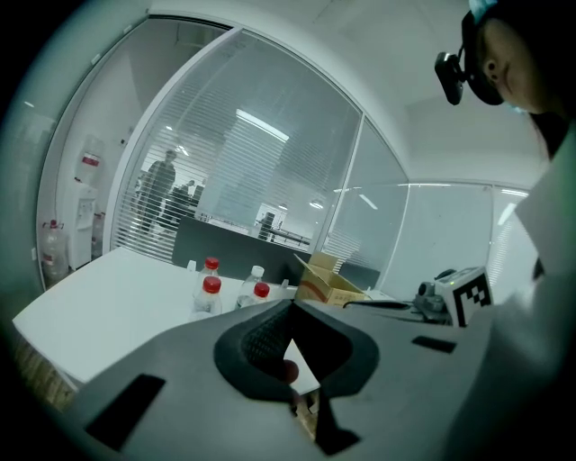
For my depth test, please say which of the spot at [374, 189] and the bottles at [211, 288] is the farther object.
The spot at [374, 189]
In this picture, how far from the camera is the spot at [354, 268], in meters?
1.14 m
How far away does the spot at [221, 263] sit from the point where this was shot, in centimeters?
64 cm
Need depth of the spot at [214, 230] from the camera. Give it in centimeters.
60 cm
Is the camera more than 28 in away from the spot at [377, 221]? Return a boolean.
True
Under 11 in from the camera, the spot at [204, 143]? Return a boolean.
False
